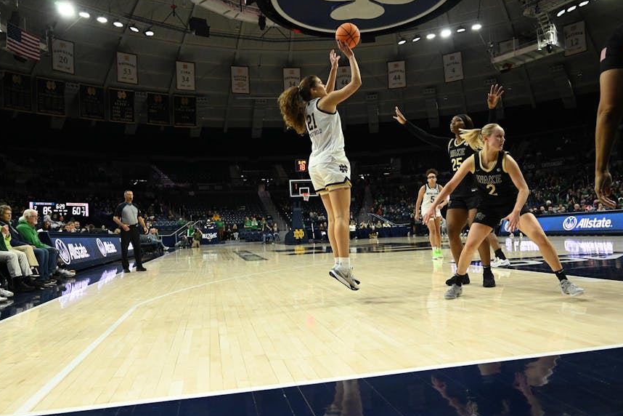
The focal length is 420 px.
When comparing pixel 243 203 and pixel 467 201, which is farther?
pixel 243 203

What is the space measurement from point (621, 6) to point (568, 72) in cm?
493

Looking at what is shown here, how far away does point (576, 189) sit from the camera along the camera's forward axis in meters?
23.0

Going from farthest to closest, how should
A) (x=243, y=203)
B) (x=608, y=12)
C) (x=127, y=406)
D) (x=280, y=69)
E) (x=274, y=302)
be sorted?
1. (x=243, y=203)
2. (x=280, y=69)
3. (x=608, y=12)
4. (x=274, y=302)
5. (x=127, y=406)

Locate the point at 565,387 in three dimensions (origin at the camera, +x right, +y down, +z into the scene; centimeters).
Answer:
(97, 68, 158)

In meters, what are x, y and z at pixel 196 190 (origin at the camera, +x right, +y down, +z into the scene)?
(-9.00, -1.39, 33.04)

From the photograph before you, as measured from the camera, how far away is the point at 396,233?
2360 centimetres

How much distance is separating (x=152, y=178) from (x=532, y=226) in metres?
31.5

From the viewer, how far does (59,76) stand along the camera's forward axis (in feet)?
75.5

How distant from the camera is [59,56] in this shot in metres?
19.5

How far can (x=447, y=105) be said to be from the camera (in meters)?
28.4

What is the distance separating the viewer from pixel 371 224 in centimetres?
2632

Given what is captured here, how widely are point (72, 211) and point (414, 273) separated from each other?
2583 cm

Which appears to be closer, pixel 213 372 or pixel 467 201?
pixel 213 372

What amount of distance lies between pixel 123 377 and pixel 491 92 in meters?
4.41

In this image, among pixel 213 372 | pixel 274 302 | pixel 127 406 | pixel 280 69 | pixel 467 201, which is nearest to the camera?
pixel 127 406

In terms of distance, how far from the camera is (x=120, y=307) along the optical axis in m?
4.22

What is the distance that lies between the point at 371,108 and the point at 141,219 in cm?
2276

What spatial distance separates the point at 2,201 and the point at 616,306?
27373 mm

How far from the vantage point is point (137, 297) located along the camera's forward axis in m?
4.85

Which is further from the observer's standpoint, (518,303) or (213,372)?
(518,303)

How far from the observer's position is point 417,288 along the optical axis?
4582 mm

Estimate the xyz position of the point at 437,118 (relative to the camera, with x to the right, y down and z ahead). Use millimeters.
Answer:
(8607, -6119, 28605)
